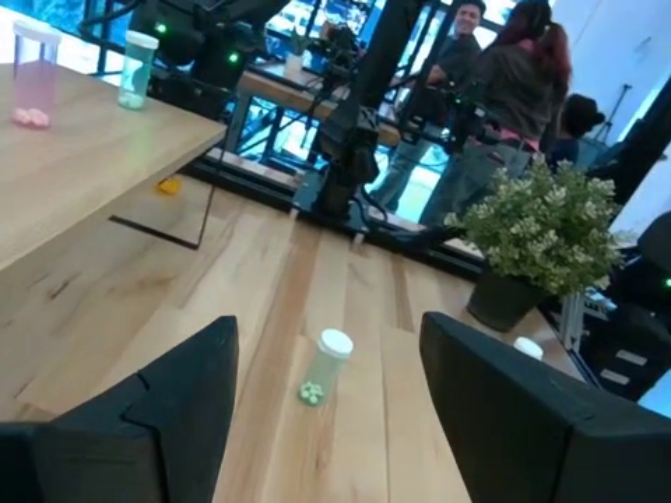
> If the image were displayed upside down on a monitor, which of the pink white-capped bottle at x=38, y=39 or the white cap at x=336, y=344 would a viewer see further up the screen?
the white cap
> If the pink white-capped bottle at x=38, y=39 tows the white cap at x=336, y=344 behind it, which way is the pair heading in the image, right or left?
left
> In a Ken Burns effect going from the white cap at x=336, y=344 to the pink white-capped bottle at x=38, y=39, does the view drift right or left?
left
